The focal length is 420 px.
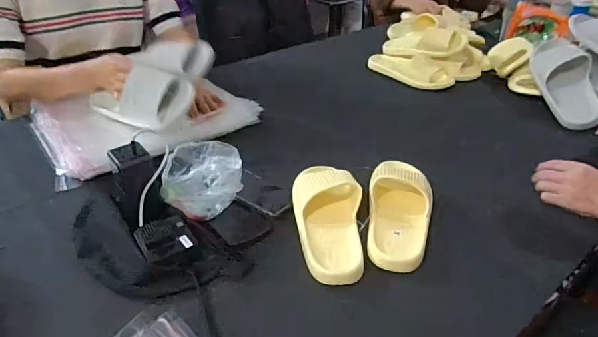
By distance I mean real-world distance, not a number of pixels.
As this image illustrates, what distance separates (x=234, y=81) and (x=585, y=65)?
2.911ft

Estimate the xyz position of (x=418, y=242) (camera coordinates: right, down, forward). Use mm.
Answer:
(179, 111, 623)

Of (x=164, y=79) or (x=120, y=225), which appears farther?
(x=164, y=79)

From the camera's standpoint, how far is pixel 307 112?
1123 mm

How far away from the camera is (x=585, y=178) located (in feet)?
2.111

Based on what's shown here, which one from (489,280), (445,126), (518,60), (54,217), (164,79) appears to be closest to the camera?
(489,280)

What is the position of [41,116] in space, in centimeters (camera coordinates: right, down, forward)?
(-58.4, -11.9, 94.4)

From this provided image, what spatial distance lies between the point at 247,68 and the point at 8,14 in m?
0.599

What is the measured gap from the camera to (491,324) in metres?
0.545

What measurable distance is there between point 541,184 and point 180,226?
23.37 inches

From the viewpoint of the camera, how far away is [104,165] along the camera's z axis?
74.6cm

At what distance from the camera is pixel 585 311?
981 mm

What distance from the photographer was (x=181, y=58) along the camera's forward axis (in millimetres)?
905

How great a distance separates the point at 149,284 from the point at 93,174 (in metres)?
0.291

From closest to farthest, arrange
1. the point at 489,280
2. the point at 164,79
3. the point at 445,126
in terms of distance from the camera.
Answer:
the point at 489,280 → the point at 164,79 → the point at 445,126

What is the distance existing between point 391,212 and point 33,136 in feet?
2.545

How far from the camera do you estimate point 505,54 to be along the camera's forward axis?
119.1 cm

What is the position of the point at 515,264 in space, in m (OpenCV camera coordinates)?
(0.329, 0.146, 0.631)

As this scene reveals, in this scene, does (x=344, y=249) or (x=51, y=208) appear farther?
(x=51, y=208)

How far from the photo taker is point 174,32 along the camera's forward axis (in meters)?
1.255

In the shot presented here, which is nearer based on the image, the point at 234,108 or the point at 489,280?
the point at 489,280

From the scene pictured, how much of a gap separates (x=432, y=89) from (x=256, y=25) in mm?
853

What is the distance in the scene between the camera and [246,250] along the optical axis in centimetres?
62.9
